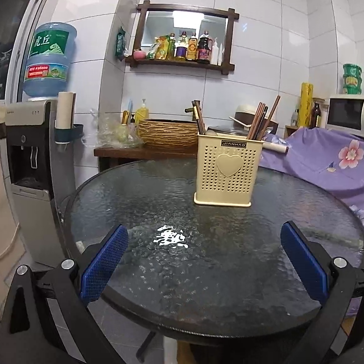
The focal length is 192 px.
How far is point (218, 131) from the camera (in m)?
0.973
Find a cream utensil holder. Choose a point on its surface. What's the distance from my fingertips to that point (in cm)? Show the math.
Where the fingertips would meet: pixel (204, 218), depth ≈ 13.1 cm
Cream utensil holder: pixel (226, 172), depth ≈ 41.1 cm
Forward = object depth - fingertip depth = 41.1 - 13.1 = 28.0 cm
Right of the fingertips ≈ 4.6 cm
Down from the fingertips ≈ -2.7 cm
Straight-line distance = √(forward² + right² + down²) = √(28.0² + 4.6² + (-2.7)²) = 28.5 cm
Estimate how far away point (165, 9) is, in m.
1.043
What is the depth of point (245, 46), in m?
1.233
